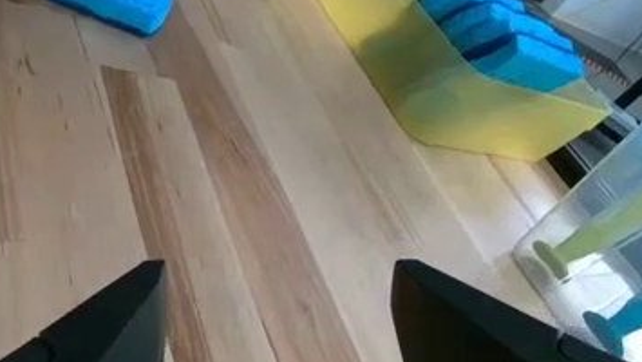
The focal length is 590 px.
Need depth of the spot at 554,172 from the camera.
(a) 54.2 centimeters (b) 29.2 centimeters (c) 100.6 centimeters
a
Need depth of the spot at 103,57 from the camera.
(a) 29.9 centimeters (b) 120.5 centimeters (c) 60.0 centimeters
a
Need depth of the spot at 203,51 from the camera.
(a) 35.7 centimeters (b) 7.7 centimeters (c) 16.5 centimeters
a
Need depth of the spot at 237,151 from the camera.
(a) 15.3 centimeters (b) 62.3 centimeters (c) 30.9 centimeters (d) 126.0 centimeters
c
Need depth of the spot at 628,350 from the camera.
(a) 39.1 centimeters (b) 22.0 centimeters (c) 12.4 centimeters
a
